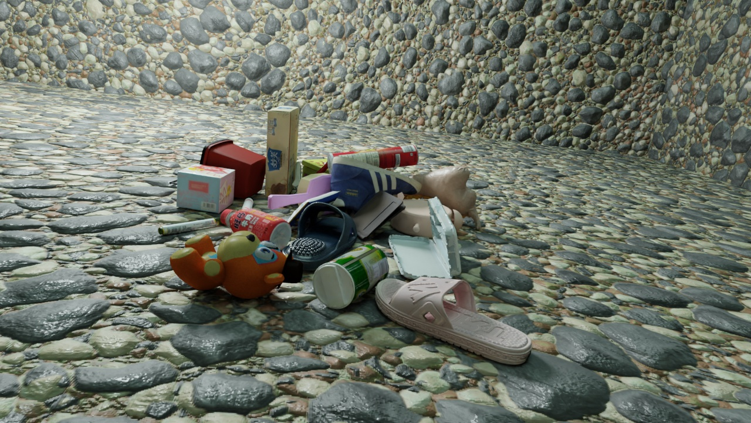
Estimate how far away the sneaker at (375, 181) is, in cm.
120.4
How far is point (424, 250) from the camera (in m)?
0.93
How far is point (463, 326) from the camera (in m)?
0.70
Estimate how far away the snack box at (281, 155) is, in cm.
131.7
